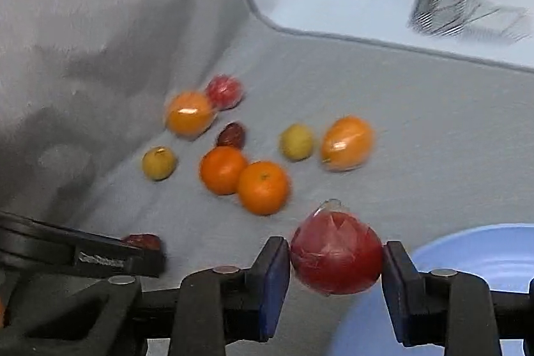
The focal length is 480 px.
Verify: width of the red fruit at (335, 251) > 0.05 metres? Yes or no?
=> no
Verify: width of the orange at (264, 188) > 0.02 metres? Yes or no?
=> yes
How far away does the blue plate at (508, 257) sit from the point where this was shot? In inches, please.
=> 10.5 inches
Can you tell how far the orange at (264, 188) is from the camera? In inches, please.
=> 12.7 inches
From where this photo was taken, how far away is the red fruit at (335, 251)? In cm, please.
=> 13.6 centimetres
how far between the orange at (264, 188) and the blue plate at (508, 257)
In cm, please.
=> 16.7 centimetres
